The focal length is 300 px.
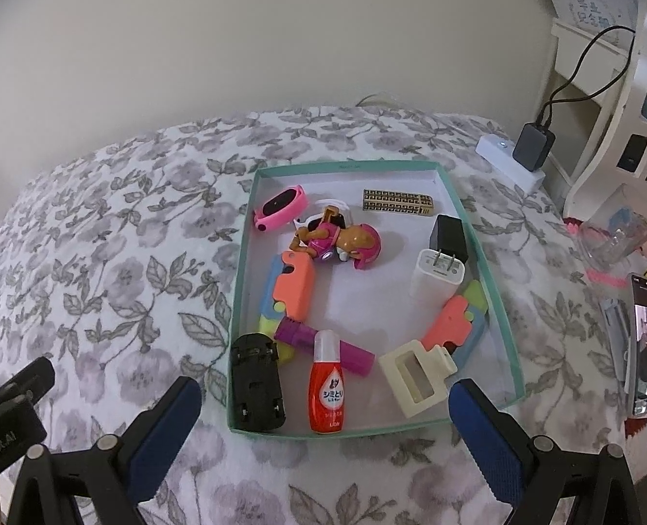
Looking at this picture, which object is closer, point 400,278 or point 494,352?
point 494,352

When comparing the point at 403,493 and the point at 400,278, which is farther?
the point at 400,278

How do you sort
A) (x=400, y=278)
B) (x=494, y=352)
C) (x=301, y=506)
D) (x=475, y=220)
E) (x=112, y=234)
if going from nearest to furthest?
(x=301, y=506) < (x=494, y=352) < (x=400, y=278) < (x=475, y=220) < (x=112, y=234)

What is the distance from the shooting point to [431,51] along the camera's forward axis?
1.408 ft

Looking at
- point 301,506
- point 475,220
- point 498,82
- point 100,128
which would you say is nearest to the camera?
point 301,506

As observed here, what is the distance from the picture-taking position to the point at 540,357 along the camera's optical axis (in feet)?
0.725

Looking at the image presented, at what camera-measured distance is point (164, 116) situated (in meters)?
0.529

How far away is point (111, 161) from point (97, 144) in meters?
0.163

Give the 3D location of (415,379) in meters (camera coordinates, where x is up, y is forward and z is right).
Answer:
(-0.083, 0.197, 0.067)

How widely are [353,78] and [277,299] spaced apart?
0.461 m

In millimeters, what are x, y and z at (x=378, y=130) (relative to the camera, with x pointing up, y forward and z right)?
(217, 449, 88)

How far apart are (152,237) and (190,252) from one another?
73 mm

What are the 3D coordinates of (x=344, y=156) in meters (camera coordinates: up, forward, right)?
(0.151, 0.405, 0.029)

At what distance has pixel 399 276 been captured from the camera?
0.281 m

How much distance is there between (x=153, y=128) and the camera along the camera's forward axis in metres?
0.546

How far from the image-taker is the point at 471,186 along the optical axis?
363 mm

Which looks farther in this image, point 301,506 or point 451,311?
point 451,311

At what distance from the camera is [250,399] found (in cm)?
19.2

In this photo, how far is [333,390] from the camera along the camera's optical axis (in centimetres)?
19.6

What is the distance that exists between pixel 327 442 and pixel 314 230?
0.591 feet

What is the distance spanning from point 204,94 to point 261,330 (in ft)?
1.696

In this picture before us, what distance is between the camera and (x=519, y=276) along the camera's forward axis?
277 millimetres

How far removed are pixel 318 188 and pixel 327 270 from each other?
4.75 inches
